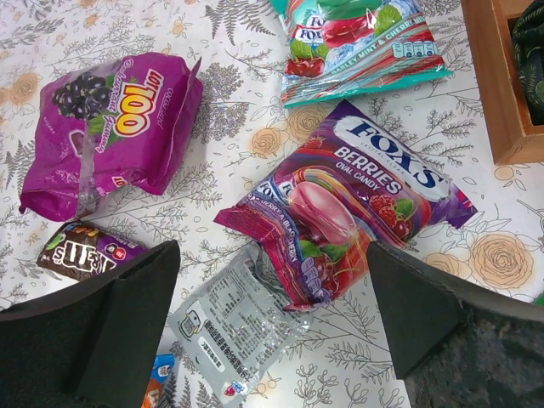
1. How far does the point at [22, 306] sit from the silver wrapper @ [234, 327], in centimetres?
about 19.0 cm
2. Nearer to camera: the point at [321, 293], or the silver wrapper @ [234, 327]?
the point at [321, 293]
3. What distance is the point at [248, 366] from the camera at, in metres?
about 0.245 m
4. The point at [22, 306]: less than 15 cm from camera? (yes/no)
yes
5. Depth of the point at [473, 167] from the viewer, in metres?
about 0.251 m
